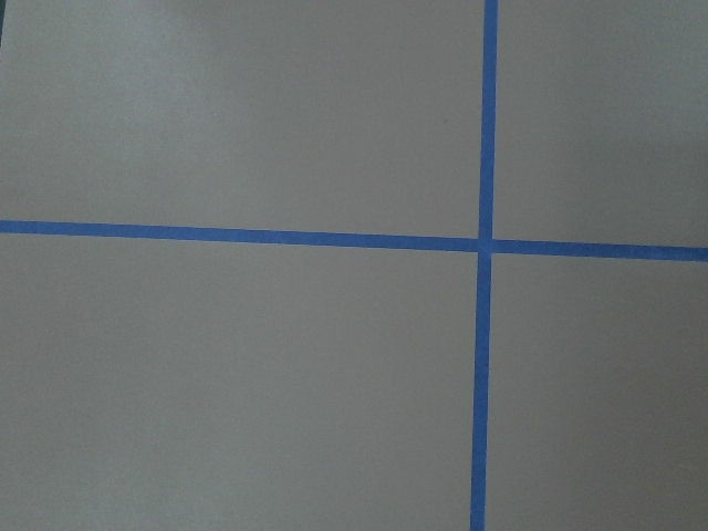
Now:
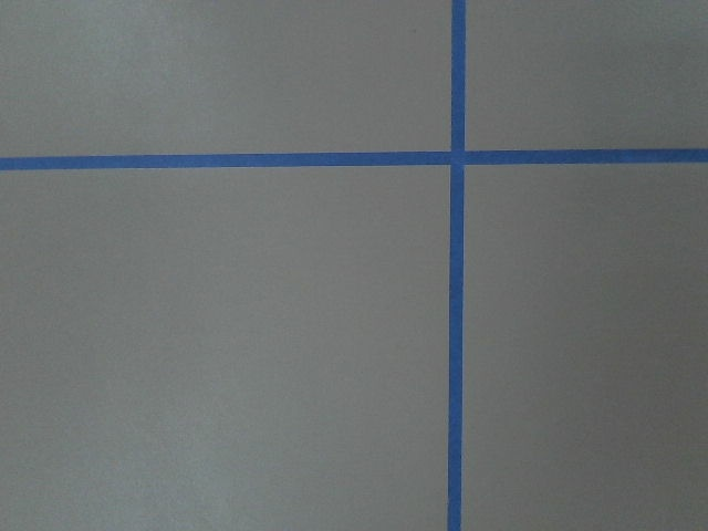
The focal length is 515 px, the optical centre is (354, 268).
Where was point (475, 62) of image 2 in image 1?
[503, 154]
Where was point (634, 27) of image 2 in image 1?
[659, 129]
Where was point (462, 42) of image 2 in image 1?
[492, 134]
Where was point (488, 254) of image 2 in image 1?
[514, 345]
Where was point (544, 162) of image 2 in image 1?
[572, 254]
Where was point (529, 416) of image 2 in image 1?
[554, 519]
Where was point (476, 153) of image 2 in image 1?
[503, 242]
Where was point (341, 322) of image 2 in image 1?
[359, 408]
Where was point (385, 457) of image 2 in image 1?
out of view
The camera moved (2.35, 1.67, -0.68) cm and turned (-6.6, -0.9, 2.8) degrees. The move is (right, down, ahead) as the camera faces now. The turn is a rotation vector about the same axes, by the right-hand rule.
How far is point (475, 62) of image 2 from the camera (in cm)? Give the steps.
Match in image 1: (503, 154)
Lens distortion: small
Without the rotation = (503, 154) rotated by (6.6, 0.9, -2.8) degrees = (510, 81)
Parallax in x = 510 - 475 = 35 px
Pixels from centre = 510 - 354 = 156 px
Depth = (focal length * move right - pixels from centre * move ahead) / parallax = (515 * 2.35 - 156 * (-0.68)) / 35 = (1210.25 - (-106.08)) / 35 = 1316.33 / 35 = 37.6 cm
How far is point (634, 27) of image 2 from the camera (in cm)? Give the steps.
Match in image 1: (659, 129)
Lens distortion: small
Without the rotation = (659, 129) rotated by (6.6, 0.9, -2.8) degrees = (674, 45)
Parallax in x = 674 - 634 = 40 px
Pixels from centre = 674 - 354 = 320 px
Depth = (focal length * move right - pixels from centre * move ahead) / parallax = (515 * 2.35 - 320 * (-0.68)) / 40 = (1210.25 - (-217.6)) / 40 = 1427.85 / 40 = 35.7 cm
